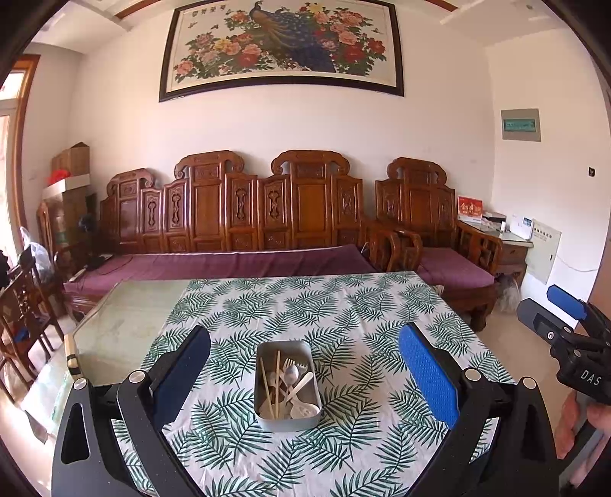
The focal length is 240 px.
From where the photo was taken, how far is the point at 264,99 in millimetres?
1316

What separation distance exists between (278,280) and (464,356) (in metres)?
0.706

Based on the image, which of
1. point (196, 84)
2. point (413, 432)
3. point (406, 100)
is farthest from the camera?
point (406, 100)

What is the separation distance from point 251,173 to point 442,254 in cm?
142.6

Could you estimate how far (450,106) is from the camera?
53.11 inches

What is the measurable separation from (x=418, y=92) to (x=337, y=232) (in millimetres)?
1315

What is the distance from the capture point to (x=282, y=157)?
1445mm

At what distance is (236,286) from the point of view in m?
0.863

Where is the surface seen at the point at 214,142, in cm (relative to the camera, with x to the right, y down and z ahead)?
(-62.9, -81.6, 140.2)

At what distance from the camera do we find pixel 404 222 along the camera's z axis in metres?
1.577

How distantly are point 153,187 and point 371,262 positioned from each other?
5.304 ft

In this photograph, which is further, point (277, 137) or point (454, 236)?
point (454, 236)

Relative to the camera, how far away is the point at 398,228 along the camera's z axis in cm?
122.8

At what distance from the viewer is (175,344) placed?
1.819ft

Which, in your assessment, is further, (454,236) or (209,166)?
(454,236)

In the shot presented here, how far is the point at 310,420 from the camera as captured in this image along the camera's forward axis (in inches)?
13.59

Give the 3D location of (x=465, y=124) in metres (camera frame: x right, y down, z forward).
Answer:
(1.364, -1.156, 1.402)

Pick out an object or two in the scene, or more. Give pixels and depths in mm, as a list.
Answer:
- grey metal tin [287,384]: 438 mm
- pale fork [290,364]: 499 mm
- palm-leaf tablecloth [344,306]: 752 mm
- tabletop [126,329]: 577 mm
